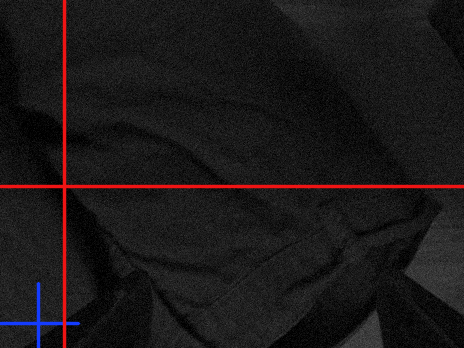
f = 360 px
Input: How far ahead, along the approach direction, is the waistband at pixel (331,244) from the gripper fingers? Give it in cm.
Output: 11.5 centimetres more.
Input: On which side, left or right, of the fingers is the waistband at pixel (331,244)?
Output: My answer: right.
